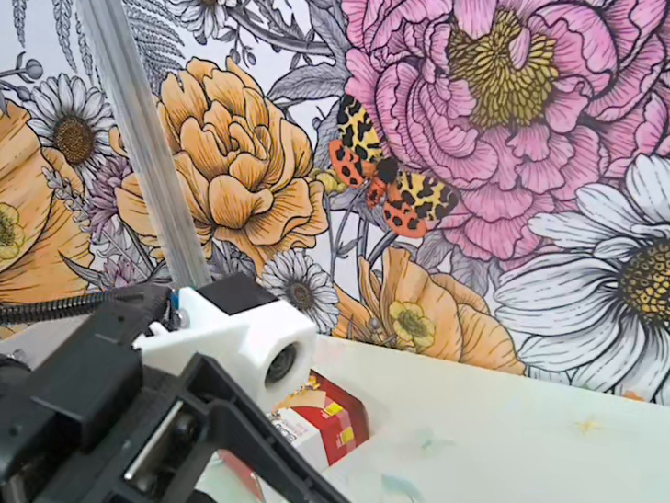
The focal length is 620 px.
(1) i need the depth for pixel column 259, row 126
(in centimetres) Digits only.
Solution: 74.5
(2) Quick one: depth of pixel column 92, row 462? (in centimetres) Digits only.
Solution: 13.5
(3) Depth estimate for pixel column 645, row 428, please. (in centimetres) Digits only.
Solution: 56.7
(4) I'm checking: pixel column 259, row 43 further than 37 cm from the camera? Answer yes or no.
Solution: Yes.
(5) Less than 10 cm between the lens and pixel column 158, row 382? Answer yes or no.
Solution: No.
